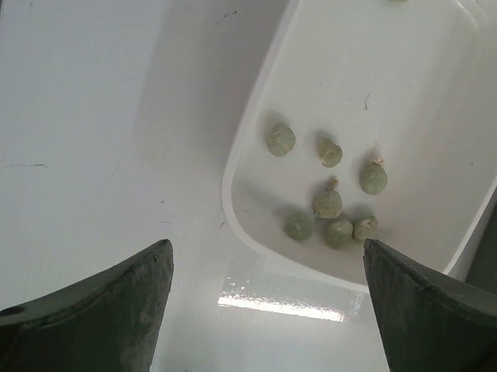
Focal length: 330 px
Along the gripper's pointing direction, how far is the fingertip plane from the white tray located at (427, 85)?
[a] 1159 mm
[b] 566 mm
[c] 276 mm
=> [c] 276 mm
Is the white tray located at (427, 85) leftward or rightward of the gripper?
[a] right
[b] left
=> [a] right
